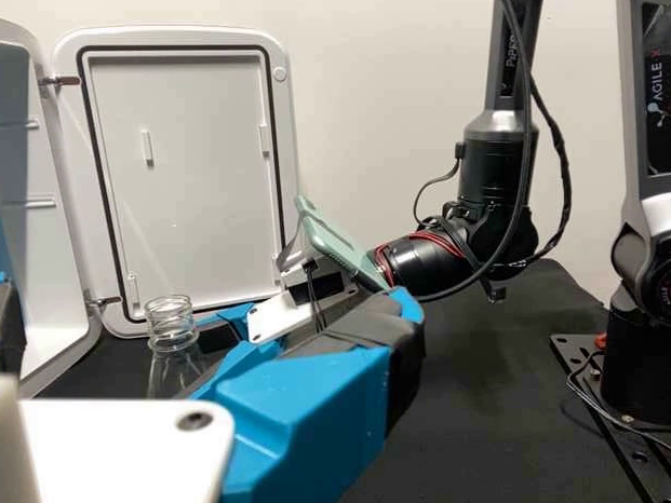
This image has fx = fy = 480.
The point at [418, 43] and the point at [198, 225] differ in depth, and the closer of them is the point at [198, 225].
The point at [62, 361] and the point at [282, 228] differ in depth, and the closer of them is the point at [62, 361].
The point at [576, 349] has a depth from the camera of 0.514 meters.
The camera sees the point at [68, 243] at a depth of 0.556 meters.
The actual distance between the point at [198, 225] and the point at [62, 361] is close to 0.214 meters.
